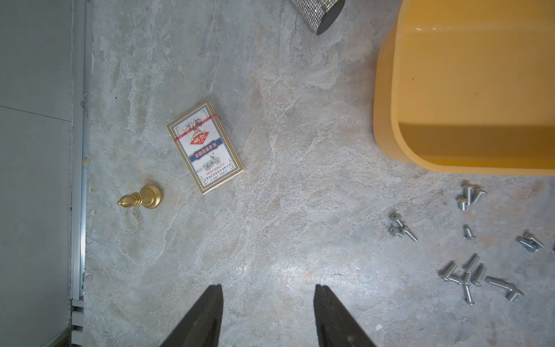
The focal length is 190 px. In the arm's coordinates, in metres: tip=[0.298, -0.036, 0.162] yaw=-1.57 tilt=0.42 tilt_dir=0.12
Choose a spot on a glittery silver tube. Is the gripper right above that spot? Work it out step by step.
Glittery silver tube: at (321, 12)
Where the gripper would land: (278, 216)
Offset right in the picture ~ 0.045 m
Offset up in the picture ~ 0.200 m
Picture right, in the arm's axes = (cos(yaw), sin(yaw)) = (cos(-1.57), sin(-1.57)) = (0.001, -1.000)
Picture up, in the arm's axes = (-sin(yaw), cos(yaw)) = (1.000, 0.001)
Move = offset right * picture right + offset up * picture up = 0.045 * (0.001, -1.000) + 0.200 * (1.000, 0.001) = (0.200, -0.045) m
Target = tip + move = (0.298, -0.036) + (0.200, -0.045) = (0.498, -0.081) m
Distance to move = sqrt(0.200**2 + (-0.045)**2) = 0.205 m
Lined up (within 0.02 m)? 0.205 >= 0.02, so no
